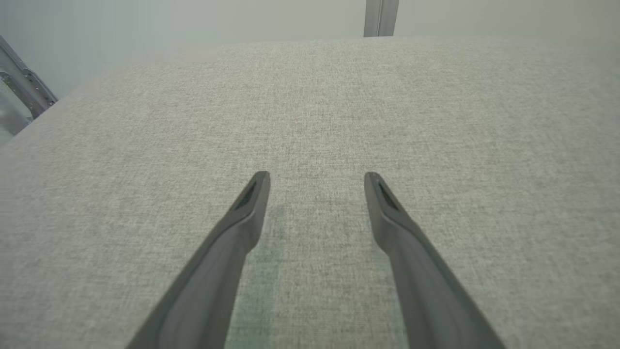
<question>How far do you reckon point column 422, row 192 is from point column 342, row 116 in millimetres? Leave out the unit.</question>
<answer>74</answer>
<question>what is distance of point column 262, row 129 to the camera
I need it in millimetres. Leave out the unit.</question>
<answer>162</answer>
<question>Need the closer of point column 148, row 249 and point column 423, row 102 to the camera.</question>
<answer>point column 148, row 249</answer>
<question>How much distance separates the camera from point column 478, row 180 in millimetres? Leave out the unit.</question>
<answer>122</answer>
